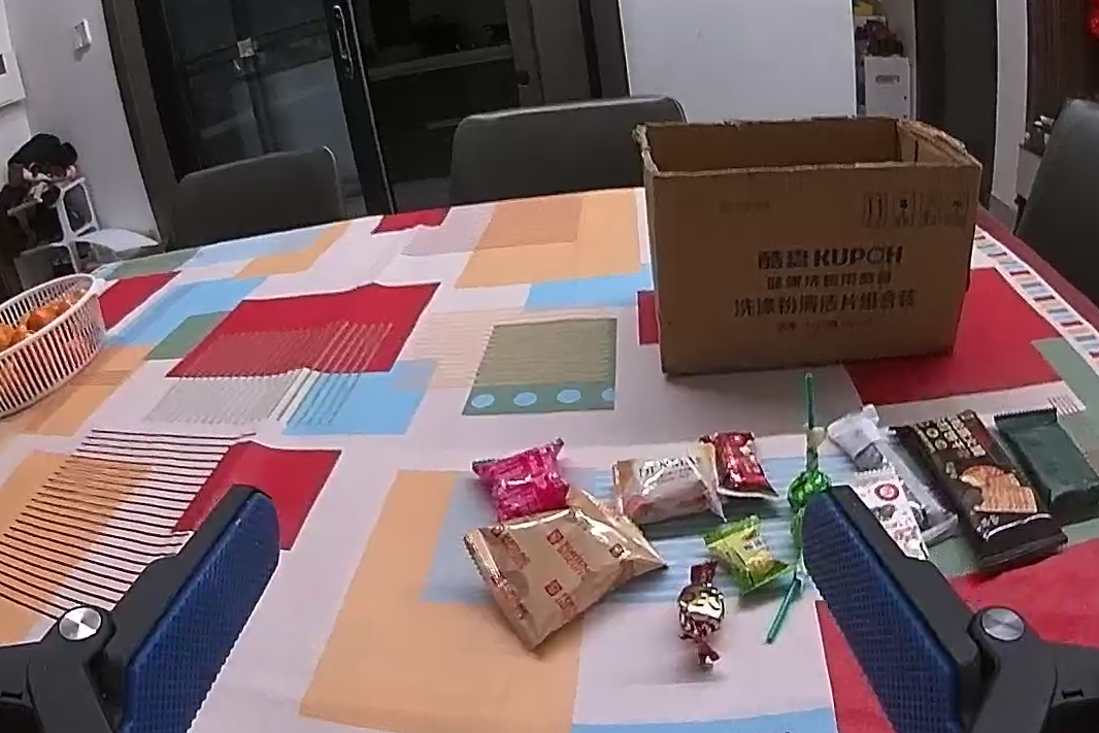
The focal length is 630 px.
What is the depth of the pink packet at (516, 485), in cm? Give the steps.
Actual span ≈ 4.3 cm
Endpoints: (488, 493), (562, 474)
Span in pixels = sqrt((562 - 488)^2 + (493 - 474)^2) = 76 px
Depth = focal length * actual span / span in pixels = 630 * 4.3 / 76 = 35.6 cm
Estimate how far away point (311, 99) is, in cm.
172.3
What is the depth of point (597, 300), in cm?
56.9
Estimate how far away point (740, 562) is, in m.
0.279
